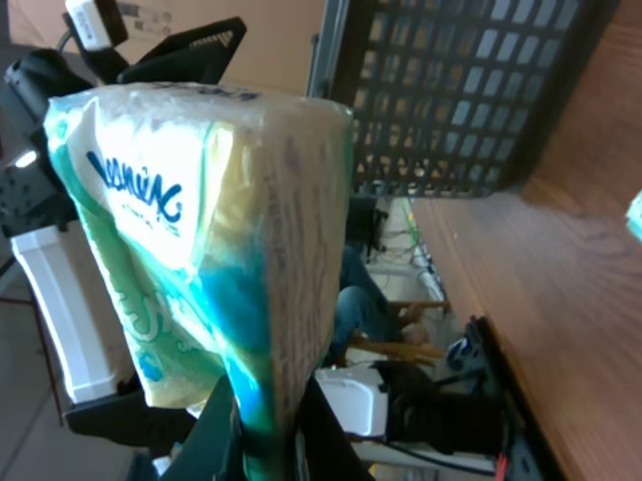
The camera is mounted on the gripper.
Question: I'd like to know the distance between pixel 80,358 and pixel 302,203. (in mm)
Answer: Best guess: 487 mm.

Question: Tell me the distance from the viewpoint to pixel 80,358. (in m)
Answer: Somewhere near 0.454 m.

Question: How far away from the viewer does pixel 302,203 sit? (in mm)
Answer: 67 mm.

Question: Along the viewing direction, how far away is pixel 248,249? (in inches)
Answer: About 2.4 in from the camera.

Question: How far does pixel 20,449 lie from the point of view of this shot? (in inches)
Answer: Around 128.6 in.

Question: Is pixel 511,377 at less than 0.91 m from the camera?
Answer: Yes.

